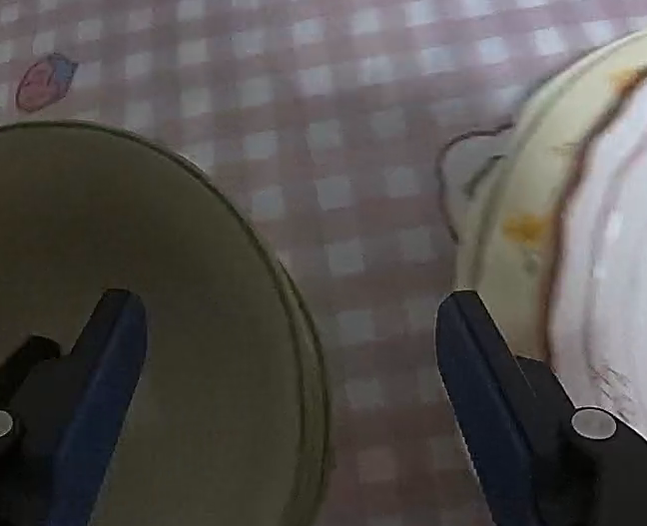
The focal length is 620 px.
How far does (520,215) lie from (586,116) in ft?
0.130

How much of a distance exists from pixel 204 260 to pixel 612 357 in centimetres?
11.5

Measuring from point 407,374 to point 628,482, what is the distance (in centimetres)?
13.5

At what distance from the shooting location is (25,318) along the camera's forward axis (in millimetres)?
139

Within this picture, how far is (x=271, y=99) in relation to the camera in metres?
0.233

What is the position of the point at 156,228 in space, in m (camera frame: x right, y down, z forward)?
(-0.035, -0.007, 0.125)

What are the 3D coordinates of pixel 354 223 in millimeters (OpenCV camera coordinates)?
(11, -14, 218)

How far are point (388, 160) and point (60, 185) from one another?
126mm

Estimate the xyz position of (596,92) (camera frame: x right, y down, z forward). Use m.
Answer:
(0.087, -0.051, 0.176)

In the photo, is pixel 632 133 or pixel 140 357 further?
pixel 632 133

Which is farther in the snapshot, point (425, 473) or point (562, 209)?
point (425, 473)

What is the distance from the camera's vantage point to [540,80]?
22.4 cm

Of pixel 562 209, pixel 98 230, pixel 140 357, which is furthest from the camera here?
pixel 562 209

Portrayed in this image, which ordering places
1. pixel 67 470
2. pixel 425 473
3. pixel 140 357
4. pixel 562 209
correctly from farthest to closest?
pixel 425 473 → pixel 562 209 → pixel 140 357 → pixel 67 470

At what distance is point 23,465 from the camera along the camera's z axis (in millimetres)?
74

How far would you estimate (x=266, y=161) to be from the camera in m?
0.227

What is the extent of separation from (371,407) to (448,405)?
2.6 centimetres

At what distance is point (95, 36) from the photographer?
250 mm

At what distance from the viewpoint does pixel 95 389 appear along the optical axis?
0.089 meters

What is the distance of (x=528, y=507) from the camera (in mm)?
75

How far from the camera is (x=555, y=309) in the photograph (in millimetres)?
155

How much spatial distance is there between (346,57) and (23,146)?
0.143 meters

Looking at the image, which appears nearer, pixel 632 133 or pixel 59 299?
pixel 59 299
